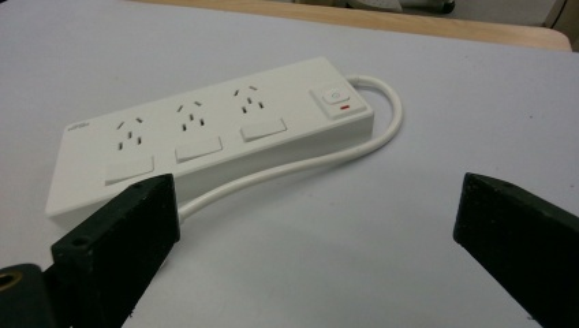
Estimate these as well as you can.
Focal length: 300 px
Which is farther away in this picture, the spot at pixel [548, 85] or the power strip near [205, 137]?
spot at pixel [548, 85]
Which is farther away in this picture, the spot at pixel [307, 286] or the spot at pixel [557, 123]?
spot at pixel [557, 123]
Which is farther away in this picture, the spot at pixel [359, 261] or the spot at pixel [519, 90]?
spot at pixel [519, 90]
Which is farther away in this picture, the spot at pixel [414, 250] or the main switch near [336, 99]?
main switch near [336, 99]
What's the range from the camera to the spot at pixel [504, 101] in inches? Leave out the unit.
9.2
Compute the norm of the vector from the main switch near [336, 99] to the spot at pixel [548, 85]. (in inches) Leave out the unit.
7.2
